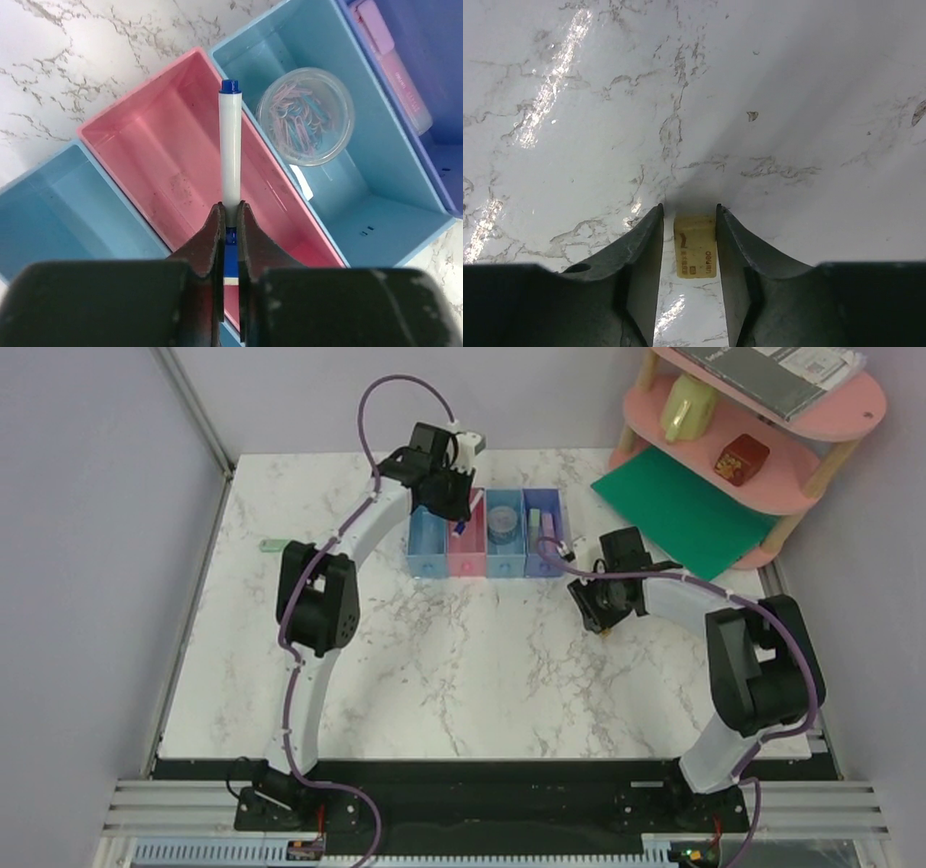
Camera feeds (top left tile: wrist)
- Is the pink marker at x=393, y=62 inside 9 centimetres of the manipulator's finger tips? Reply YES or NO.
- NO
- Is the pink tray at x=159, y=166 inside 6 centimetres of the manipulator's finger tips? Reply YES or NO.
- NO
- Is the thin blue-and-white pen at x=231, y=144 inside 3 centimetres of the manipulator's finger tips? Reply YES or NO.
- NO
